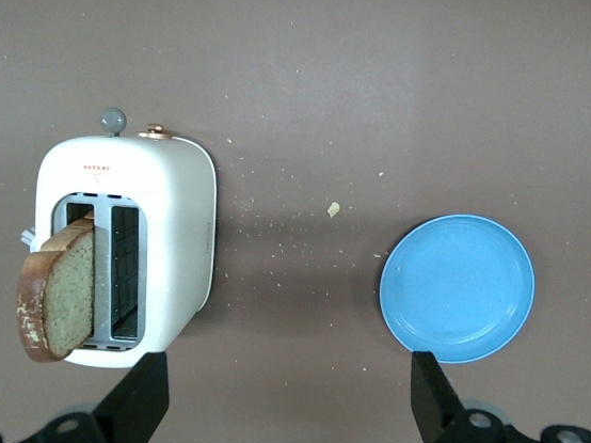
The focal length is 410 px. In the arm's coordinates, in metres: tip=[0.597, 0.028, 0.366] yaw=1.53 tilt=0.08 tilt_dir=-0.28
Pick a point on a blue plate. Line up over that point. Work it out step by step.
Blue plate: pixel (458, 287)
Going straight down, the gripper lands at: (314, 205)
Gap right in the image ≈ 0.187 m
Gap up in the image ≈ -0.112 m
Image right, in the arm's axes = (cos(yaw), sin(yaw)) = (cos(1.53), sin(1.53)) = (0.041, 0.999)
Image up, in the arm's axes = (-sin(yaw), cos(yaw)) = (-0.999, 0.041)
Move = gap right × image right + gap up × image up = 0.187 × (0.041, 0.999) + (-0.112) × (-0.999, 0.041) = (0.120, 0.182) m
Goal = tip + move = (0.597, 0.028) + (0.120, 0.182) = (0.717, 0.210) m
Length of the move = √(0.120² + 0.182²) = 0.218 m
Lined up before moving (within 0.02 m)? 0.218 ≥ 0.02, so no
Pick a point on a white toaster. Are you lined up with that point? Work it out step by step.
White toaster: pixel (133, 201)
Going straight down, the gripper lands at: (314, 205)
Gap right in the image ≈ -0.159 m
Gap up in the image ≈ 0.034 m
Image right, in the arm's axes = (cos(yaw), sin(yaw)) = (cos(1.53), sin(1.53)) = (0.041, 0.999)
Image up, in the arm's axes = (-sin(yaw), cos(yaw)) = (-0.999, 0.041)
Move = gap right × image right + gap up × image up = -0.159 × (0.041, 0.999) + 0.034 × (-0.999, 0.041) = (-0.040, -0.157) m
Goal = tip + move = (0.597, 0.028) + (-0.040, -0.157) = (0.557, -0.129) m
Length of the move = √((-0.040)² + (-0.157)²) = 0.162 m
Lined up (within 0.02 m)? 0.162 ≥ 0.02, so no
